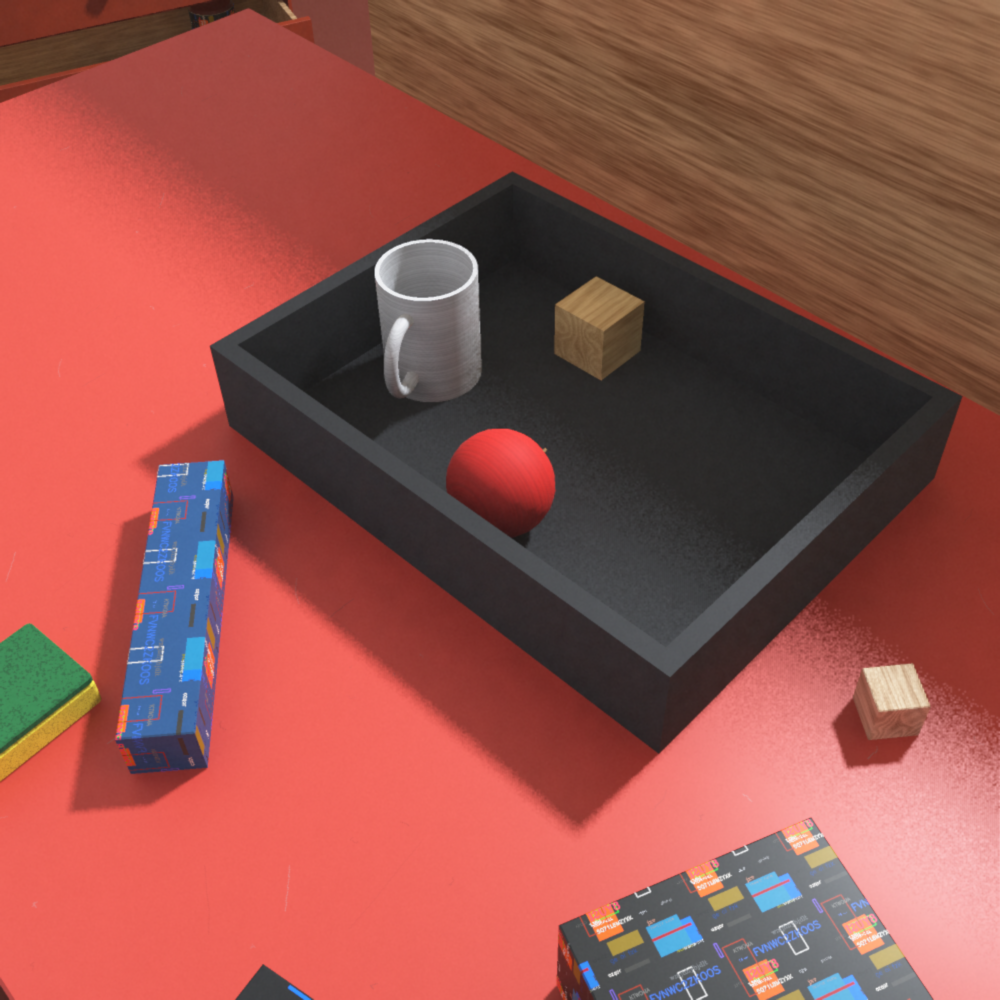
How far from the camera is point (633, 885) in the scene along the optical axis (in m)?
0.628

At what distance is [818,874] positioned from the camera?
1.829 ft

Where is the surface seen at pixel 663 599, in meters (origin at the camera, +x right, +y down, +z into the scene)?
(0.103, 0.062, 0.755)

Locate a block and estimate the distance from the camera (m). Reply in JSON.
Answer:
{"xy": [891, 701], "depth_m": 0.668}

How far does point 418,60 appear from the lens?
1.463m

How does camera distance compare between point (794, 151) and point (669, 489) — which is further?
point (794, 151)

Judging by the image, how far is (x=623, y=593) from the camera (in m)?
0.759

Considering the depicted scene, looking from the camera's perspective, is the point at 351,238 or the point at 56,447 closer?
the point at 56,447

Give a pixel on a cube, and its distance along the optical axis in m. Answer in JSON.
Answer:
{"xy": [598, 327], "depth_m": 0.869}

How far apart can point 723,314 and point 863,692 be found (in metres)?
0.307

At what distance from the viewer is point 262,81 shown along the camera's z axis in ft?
4.054

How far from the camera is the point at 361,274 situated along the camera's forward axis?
879 mm

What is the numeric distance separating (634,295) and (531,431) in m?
0.148

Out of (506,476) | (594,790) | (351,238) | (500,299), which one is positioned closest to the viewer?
(594,790)

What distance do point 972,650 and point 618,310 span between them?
0.341m

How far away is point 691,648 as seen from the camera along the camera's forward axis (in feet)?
2.100

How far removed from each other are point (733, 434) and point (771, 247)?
403 millimetres

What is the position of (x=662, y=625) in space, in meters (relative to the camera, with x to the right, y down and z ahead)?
(0.100, 0.077, 0.741)

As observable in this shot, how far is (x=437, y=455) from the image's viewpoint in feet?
2.782
